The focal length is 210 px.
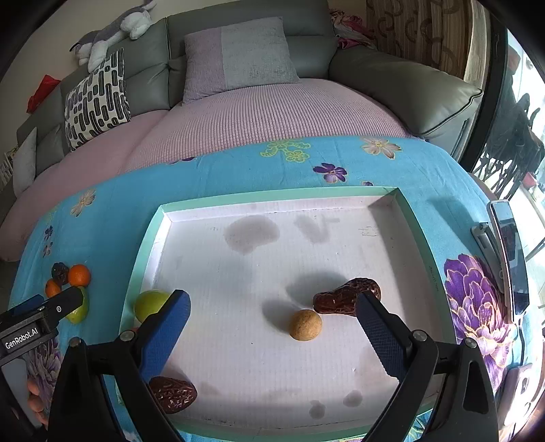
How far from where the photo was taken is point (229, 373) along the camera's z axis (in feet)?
0.476

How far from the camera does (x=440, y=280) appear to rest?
142 mm

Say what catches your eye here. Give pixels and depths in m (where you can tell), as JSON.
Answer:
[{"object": "green fruit", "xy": [150, 304], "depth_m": 0.150}, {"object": "small tan round fruit", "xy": [306, 325], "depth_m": 0.145}, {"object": "tray", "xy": [279, 197], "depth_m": 0.230}, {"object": "stand", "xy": [487, 249]}]

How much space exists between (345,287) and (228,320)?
0.105 metres

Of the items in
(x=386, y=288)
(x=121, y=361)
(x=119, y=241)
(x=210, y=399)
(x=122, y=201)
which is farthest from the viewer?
(x=122, y=201)

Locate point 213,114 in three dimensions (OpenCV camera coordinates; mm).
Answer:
(-146, -303, 451)

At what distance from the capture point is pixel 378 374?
0.130 meters

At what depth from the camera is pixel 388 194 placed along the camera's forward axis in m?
0.219

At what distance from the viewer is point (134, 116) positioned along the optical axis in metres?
0.670

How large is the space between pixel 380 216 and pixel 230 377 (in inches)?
9.16

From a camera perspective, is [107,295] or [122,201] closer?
[107,295]

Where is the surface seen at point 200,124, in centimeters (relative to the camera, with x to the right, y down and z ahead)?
(-16.9, -25.9, 42.6)

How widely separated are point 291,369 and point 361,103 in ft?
1.926

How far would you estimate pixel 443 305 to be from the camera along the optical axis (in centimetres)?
13.3

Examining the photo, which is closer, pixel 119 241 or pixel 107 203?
pixel 119 241

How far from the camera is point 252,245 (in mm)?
219

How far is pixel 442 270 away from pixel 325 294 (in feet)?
0.484

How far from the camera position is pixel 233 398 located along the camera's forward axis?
131mm
